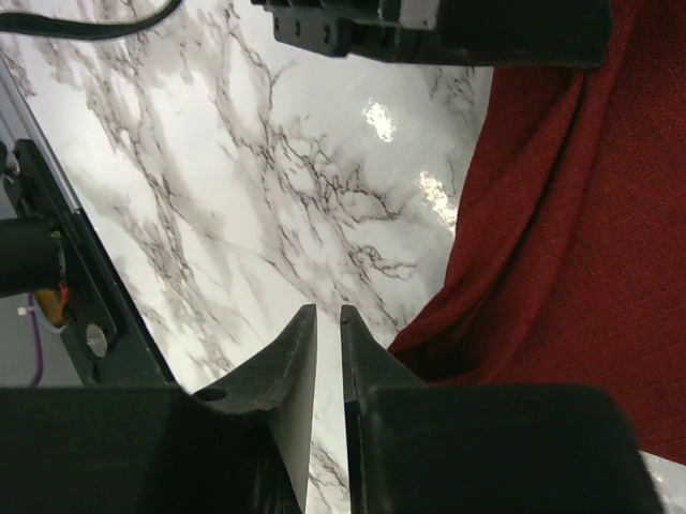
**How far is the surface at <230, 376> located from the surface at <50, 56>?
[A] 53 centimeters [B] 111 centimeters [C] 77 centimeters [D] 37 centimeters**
[D] 37 centimeters

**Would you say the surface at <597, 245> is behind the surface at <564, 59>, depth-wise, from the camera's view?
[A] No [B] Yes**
[B] Yes

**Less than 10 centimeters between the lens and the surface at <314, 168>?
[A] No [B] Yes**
[A] No

